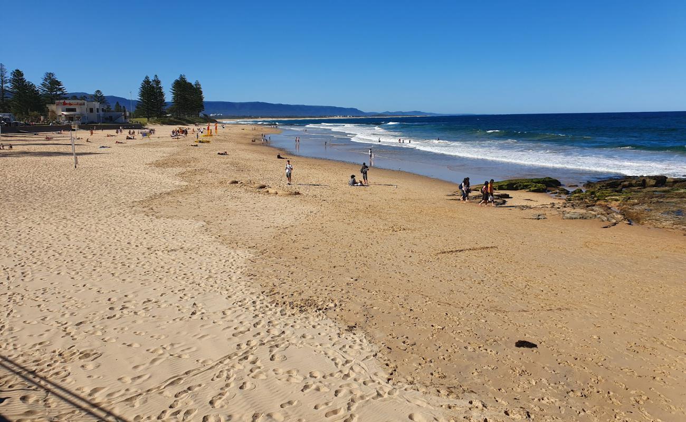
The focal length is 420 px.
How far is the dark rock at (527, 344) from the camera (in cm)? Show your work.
Edge pixels: (514, 343), (537, 345)
Real span ≈ 34.5 cm
Span in pixels = sqrt((537 - 514)^2 + (345 - 343)^2) = 23 px
Depth = focal length * real span / span in pixels = 420 * 34.5 / 23 = 630.0 cm
